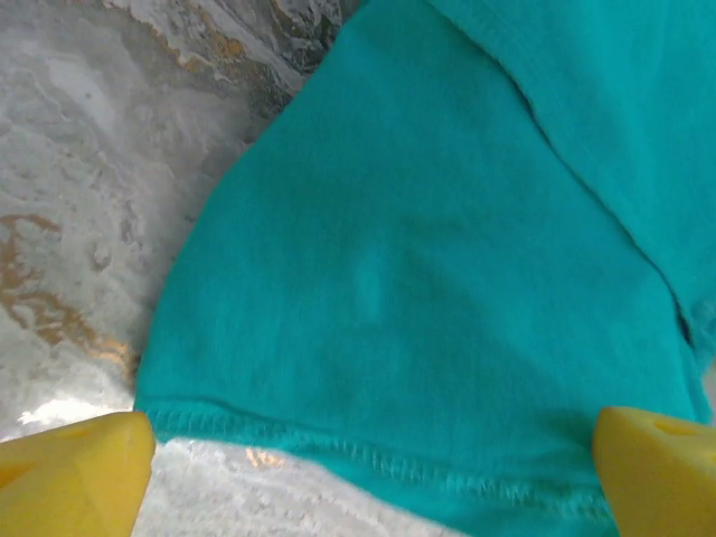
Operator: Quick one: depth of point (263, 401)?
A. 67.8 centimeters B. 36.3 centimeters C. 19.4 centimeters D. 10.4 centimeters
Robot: D
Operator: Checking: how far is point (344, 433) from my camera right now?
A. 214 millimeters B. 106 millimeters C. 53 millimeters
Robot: B
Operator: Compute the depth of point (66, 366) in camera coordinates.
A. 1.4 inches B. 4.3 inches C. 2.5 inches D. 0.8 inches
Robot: B
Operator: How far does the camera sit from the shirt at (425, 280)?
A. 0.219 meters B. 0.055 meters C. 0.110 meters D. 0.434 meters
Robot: C
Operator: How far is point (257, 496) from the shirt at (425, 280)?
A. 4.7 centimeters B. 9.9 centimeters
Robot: B
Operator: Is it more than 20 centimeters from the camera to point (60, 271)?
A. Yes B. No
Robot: B
